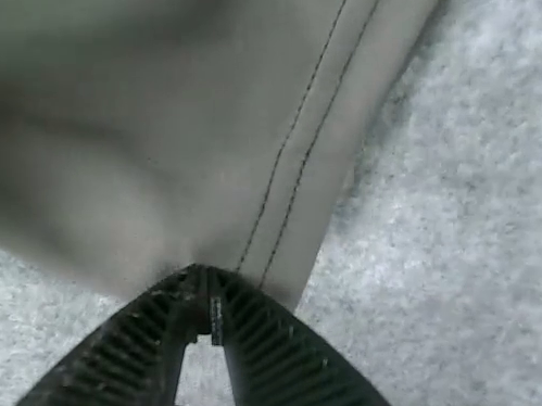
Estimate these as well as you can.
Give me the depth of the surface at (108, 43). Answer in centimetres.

12.8

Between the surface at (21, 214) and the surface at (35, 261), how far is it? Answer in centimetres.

1.8

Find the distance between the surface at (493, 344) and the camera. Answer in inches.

6.8

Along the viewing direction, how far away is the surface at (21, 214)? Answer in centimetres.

15.0

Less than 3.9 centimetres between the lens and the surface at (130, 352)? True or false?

False.

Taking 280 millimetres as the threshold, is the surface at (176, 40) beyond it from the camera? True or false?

False.

